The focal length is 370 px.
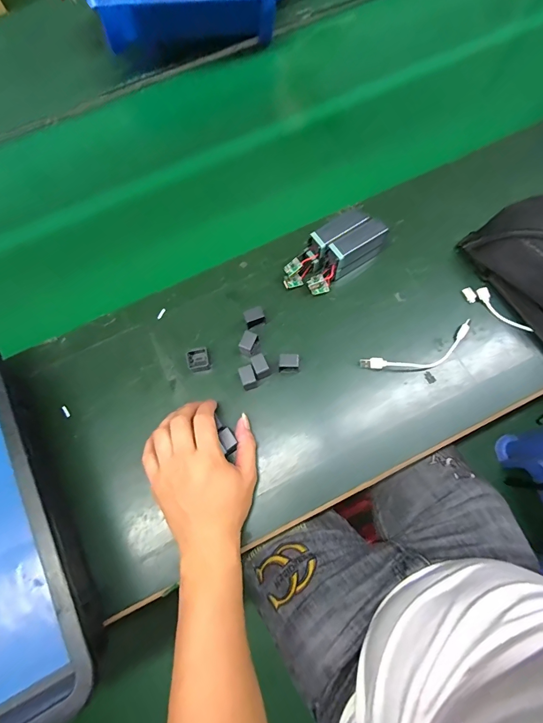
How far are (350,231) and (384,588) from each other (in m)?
0.451

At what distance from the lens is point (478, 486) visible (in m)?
0.552

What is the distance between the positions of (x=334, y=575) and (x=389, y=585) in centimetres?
7.3

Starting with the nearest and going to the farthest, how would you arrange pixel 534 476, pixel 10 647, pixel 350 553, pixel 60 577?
pixel 60 577 → pixel 10 647 → pixel 350 553 → pixel 534 476

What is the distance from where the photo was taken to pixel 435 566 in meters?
0.455

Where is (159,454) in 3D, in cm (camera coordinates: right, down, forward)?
(-11.4, 9.5, 36.8)

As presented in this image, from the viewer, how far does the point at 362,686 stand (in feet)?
1.342

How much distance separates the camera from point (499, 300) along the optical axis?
0.462 meters

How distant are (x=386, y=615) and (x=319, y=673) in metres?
0.117

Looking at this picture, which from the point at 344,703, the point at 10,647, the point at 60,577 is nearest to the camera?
the point at 60,577

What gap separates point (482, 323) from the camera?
1.506 ft

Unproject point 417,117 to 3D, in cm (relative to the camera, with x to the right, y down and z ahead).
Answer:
(30.8, -51.8, 77.9)

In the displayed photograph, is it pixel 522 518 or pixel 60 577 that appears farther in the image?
pixel 522 518

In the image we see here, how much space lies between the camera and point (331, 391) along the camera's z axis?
44.9 centimetres

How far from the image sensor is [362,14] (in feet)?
2.699

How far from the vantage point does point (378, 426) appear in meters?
0.438

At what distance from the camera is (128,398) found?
442mm

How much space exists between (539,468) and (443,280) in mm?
791

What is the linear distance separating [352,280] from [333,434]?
20.3 centimetres

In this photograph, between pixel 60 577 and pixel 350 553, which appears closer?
pixel 60 577

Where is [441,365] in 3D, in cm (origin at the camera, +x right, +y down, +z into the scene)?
(20.5, 0.4, 44.4)

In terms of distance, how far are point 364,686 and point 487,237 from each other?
54.2cm

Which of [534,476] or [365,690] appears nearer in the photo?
[365,690]
